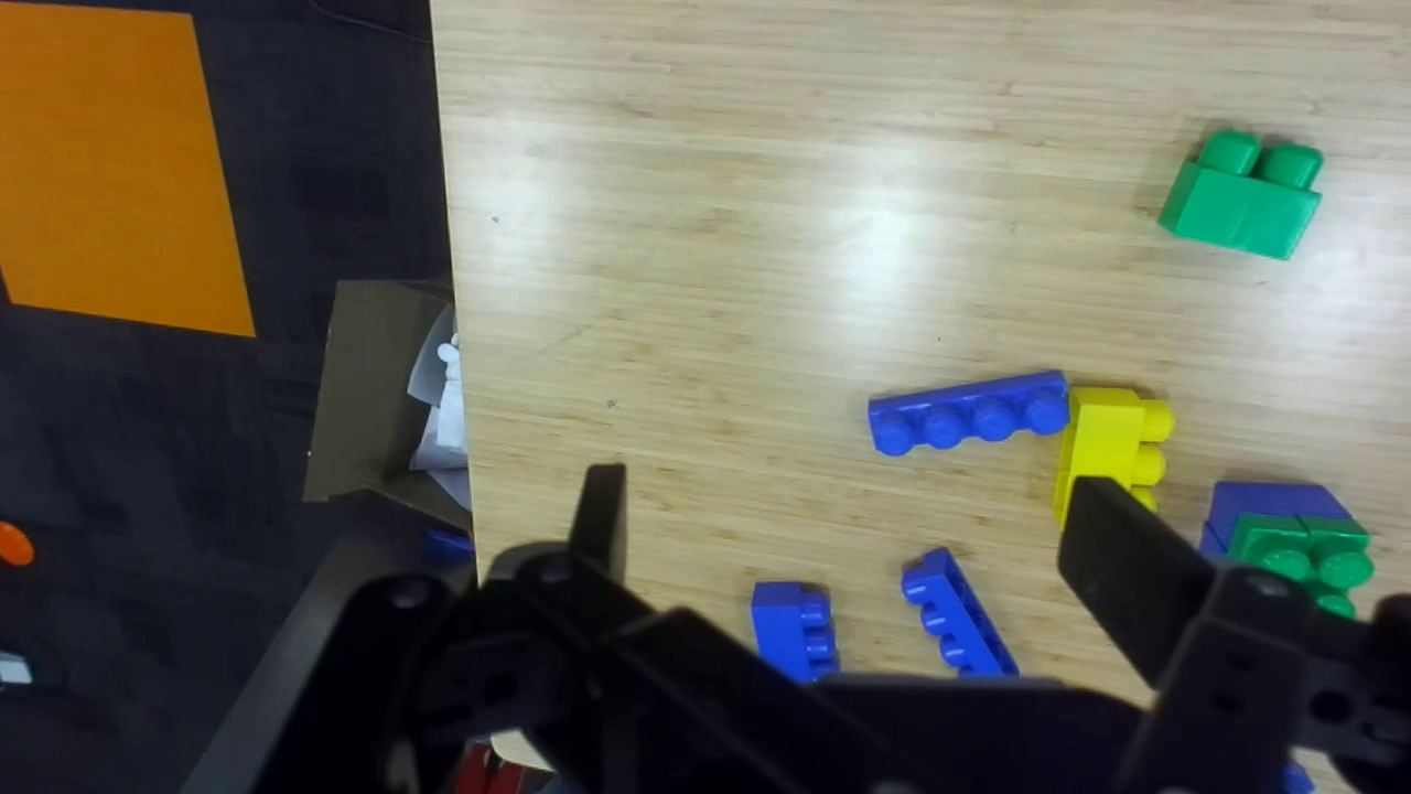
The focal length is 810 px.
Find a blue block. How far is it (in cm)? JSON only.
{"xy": [987, 409], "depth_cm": 52.8}
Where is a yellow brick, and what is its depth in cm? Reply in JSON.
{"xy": [1124, 422], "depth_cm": 51.5}
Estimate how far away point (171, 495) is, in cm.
210.7
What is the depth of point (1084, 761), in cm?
8.5
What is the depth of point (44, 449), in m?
2.14
